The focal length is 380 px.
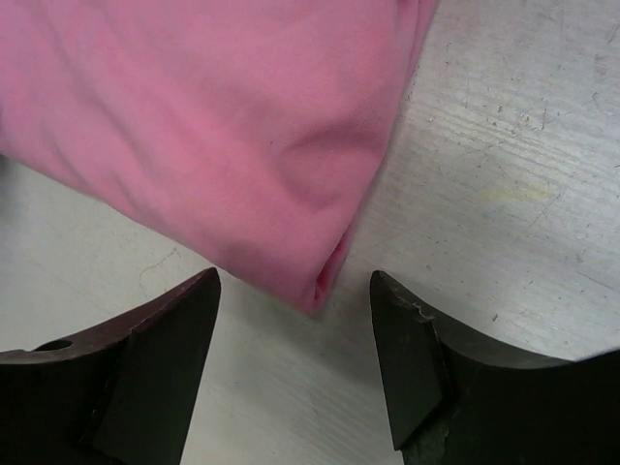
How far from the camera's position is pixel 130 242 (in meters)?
0.19

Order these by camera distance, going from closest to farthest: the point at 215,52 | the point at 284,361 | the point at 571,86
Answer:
the point at 571,86
the point at 215,52
the point at 284,361

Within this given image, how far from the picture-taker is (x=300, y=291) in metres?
0.14

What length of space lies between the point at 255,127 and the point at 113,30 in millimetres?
86

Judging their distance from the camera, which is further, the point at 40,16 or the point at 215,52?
the point at 40,16

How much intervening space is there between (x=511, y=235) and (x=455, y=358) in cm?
8.0

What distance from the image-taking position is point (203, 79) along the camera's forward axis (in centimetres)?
14.8

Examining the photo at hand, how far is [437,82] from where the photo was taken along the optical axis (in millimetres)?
132

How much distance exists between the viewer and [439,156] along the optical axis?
13.5 cm

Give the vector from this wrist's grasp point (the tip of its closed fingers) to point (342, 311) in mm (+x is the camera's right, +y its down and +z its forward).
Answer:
(20, 14, 8)

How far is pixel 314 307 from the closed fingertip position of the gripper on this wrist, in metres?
0.01

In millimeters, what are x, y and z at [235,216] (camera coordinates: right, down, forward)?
(-28, -8, 144)

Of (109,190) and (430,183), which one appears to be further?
(109,190)

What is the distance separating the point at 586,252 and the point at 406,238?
58mm

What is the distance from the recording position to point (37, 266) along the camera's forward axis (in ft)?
0.73

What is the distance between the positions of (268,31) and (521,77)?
0.288 feet

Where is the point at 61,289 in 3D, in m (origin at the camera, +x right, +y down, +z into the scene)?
(-0.145, 0.030, 0.218)

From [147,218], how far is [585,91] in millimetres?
168

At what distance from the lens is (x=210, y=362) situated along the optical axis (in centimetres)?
18.6

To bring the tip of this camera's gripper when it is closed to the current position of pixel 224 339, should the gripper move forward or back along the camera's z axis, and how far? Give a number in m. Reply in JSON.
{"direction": "forward", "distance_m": 0.031}

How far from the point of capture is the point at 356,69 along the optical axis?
12.3 centimetres

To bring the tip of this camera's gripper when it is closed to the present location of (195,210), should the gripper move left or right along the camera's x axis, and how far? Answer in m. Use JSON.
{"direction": "left", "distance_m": 0.039}

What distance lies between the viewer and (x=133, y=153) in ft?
0.54

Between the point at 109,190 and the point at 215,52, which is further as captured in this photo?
the point at 109,190

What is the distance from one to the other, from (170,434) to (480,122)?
0.443 ft

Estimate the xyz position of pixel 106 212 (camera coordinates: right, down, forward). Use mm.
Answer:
(-107, -13, 197)

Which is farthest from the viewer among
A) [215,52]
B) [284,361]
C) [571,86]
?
[284,361]
